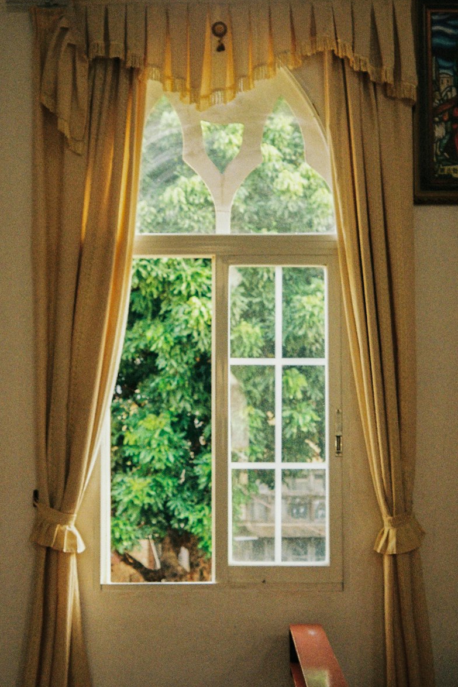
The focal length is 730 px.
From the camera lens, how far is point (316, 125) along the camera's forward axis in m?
3.10

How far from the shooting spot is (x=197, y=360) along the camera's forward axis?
403 cm

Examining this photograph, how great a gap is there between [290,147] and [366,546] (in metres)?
1.71

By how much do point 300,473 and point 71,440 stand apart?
0.96m

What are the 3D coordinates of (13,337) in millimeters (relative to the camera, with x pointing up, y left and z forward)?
(26, 898, 3054)

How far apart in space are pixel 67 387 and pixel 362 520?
133 centimetres

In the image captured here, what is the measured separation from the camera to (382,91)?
9.91 feet

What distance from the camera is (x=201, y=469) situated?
3867mm

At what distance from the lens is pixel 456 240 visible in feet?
10.2

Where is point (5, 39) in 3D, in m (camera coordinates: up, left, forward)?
(1.27, 0.94, 3.04)

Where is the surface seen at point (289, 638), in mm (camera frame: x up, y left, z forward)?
(-1205, -246, 3041)

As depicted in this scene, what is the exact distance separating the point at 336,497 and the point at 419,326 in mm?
795

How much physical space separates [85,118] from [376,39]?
1240 mm

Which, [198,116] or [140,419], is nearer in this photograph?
[198,116]

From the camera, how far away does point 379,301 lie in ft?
9.76

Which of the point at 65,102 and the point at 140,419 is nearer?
the point at 65,102

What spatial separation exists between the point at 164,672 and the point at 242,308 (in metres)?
1.53

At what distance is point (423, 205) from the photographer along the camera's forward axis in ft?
10.1

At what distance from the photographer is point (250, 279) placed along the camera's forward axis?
3.13 metres

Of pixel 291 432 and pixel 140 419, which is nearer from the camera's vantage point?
pixel 291 432

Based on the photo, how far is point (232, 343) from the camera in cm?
314
